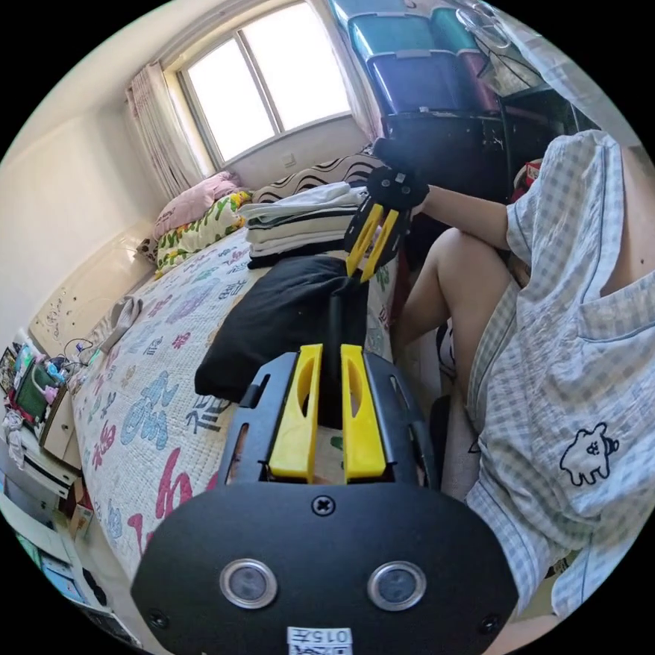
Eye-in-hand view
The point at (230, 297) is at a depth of 0.50 m.
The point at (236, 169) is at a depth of 1.63 m.
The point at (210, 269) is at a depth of 0.75 m.
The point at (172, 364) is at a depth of 0.37 m.
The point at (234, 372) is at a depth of 0.21 m.
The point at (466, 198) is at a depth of 0.34 m.
